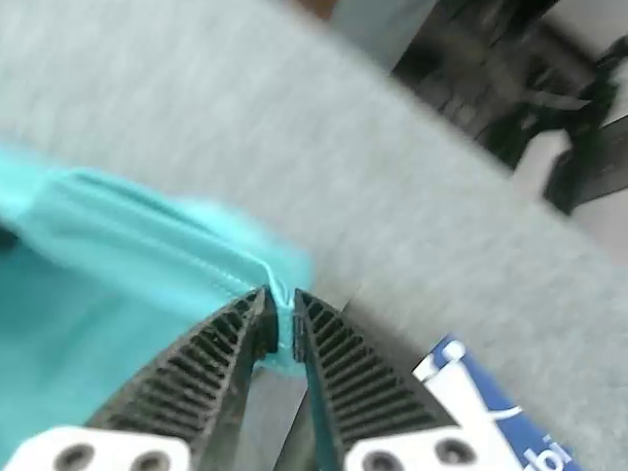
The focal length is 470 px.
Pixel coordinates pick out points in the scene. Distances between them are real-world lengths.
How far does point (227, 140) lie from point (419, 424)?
0.278 m

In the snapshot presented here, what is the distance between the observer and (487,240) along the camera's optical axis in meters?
0.376

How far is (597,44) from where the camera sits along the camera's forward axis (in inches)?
54.34

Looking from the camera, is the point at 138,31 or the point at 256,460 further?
the point at 138,31

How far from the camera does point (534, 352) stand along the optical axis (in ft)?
1.206

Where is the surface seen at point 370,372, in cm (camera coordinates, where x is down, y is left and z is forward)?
(2.8, -1.2, 9.6)

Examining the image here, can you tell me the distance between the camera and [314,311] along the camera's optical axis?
0.124 meters

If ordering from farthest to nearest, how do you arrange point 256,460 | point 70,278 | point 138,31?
1. point 138,31
2. point 256,460
3. point 70,278

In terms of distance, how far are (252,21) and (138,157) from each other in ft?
0.460

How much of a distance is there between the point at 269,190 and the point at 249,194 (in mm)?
15

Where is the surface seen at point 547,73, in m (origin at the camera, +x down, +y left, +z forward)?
(-0.480, -0.691, 1.387)

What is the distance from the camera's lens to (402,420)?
3.37 inches

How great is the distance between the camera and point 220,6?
1.152ft

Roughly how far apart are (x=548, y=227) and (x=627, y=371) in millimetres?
135

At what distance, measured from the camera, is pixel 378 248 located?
1.140ft

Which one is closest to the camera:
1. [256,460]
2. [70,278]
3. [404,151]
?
[70,278]

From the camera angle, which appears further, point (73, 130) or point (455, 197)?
point (455, 197)

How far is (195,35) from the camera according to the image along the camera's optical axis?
13.42 inches

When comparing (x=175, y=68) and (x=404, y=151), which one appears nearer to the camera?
(x=175, y=68)

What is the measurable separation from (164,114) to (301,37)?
4.95 inches

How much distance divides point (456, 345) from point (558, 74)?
1.397 metres

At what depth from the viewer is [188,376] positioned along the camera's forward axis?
0.307 ft

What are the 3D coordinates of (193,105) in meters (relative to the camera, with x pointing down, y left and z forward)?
(-0.092, 0.085, 0.329)
